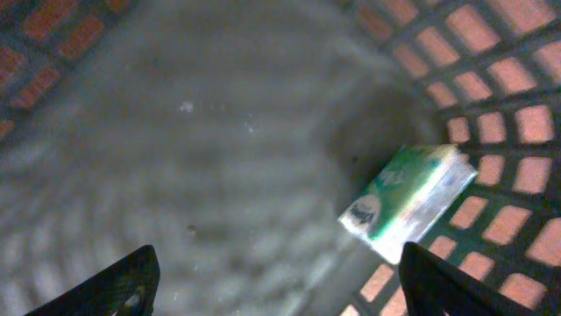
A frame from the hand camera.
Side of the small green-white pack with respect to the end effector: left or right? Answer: right
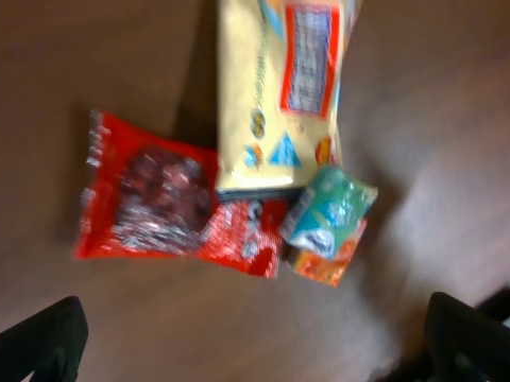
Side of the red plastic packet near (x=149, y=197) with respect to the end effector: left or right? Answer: left
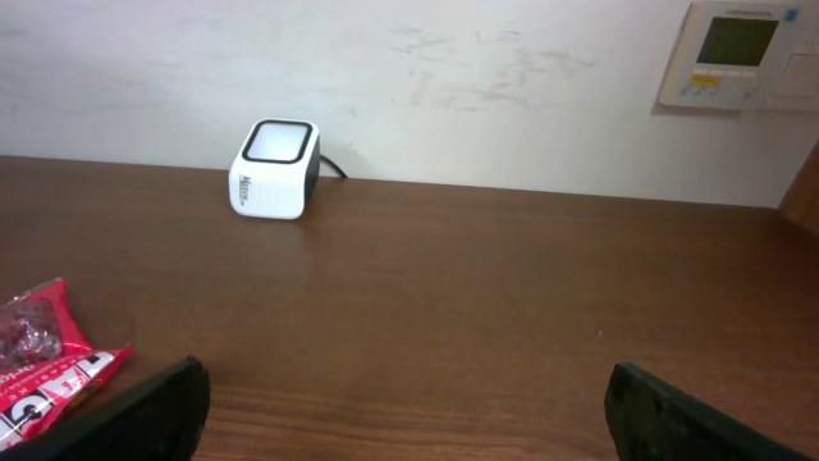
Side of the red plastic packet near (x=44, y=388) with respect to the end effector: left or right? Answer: left
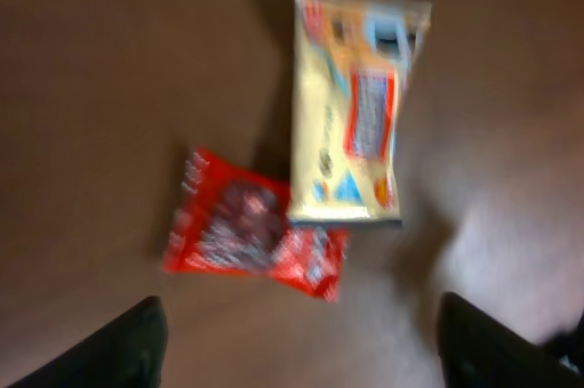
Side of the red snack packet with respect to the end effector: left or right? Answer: left
